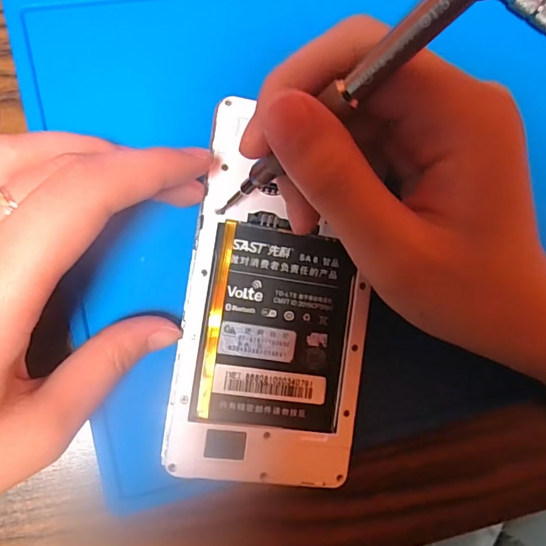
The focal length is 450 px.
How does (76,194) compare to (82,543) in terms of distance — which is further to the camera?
(82,543)

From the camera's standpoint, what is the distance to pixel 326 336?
0.174 m

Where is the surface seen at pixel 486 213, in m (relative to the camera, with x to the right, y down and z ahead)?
(0.057, -0.016, 0.121)

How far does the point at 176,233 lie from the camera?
0.169m

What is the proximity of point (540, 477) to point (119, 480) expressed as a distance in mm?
178

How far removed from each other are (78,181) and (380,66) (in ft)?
0.261

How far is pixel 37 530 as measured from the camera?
16.2 cm

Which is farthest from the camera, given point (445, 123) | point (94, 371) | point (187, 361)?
point (187, 361)

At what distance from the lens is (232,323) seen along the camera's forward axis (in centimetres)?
16.8

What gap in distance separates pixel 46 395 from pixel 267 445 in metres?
0.077

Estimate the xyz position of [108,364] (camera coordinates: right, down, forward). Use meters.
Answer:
(-0.053, 0.029, 0.144)

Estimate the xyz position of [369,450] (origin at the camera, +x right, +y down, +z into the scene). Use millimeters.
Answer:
(39, 72, 181)

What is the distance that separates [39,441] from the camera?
12.6cm

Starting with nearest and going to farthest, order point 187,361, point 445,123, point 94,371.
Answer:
1. point 445,123
2. point 94,371
3. point 187,361

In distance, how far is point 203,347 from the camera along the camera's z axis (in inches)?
6.46

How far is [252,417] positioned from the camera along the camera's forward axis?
0.550ft

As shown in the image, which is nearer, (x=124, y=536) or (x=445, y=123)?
(x=445, y=123)

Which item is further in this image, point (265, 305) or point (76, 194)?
point (265, 305)

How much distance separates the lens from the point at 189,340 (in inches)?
6.34

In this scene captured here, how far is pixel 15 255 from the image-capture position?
0.108 m

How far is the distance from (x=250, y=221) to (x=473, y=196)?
8.0 centimetres

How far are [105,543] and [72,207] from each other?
129 mm

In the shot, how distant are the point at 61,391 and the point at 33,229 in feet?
0.169
